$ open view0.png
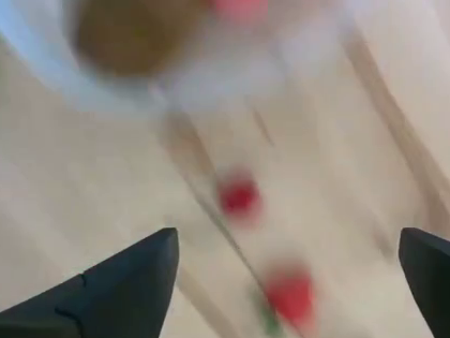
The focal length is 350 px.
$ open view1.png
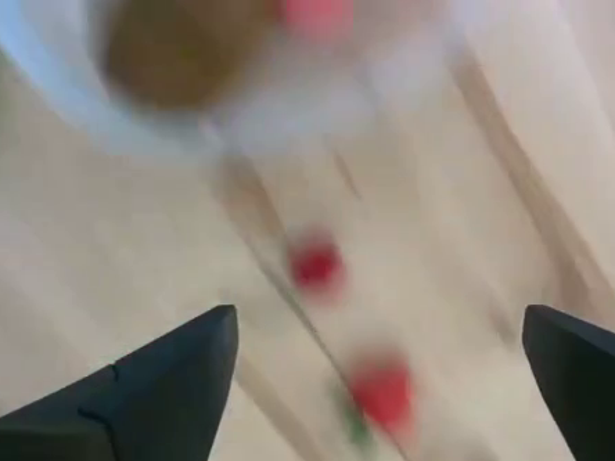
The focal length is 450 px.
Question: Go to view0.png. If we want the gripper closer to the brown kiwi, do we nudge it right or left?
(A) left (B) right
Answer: A

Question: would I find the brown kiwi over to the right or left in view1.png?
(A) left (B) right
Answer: A

